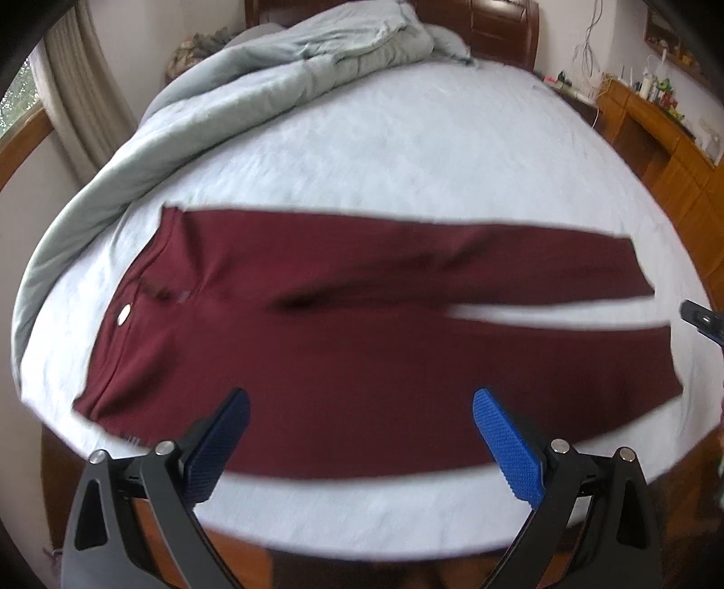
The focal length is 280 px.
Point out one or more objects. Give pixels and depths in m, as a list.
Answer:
- flat-spread maroon fabric pants [362, 326]: 0.282 m
- rumpled grey-green duvet [217, 104]: 0.479 m

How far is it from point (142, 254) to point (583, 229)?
0.76 metres

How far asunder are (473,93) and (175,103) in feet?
3.25

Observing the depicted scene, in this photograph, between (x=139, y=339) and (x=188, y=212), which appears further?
(x=188, y=212)

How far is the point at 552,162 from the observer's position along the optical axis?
0.47 meters

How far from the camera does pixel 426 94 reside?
0.65 m

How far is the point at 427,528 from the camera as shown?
195 mm

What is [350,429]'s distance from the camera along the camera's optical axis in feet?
0.76

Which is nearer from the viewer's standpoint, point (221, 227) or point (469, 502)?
point (469, 502)

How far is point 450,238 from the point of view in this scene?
0.35m

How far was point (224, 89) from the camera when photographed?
55.5 centimetres

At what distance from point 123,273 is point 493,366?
56.4cm

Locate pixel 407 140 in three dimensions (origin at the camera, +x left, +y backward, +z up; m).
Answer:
(-0.100, -0.497, 0.344)

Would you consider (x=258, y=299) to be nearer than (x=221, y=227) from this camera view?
Yes

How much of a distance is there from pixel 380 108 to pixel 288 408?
71.0 centimetres

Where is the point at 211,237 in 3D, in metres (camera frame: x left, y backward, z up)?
(0.211, -0.346, 0.098)

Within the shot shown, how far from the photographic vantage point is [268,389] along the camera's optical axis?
0.808 feet

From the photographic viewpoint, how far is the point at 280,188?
16.88 inches
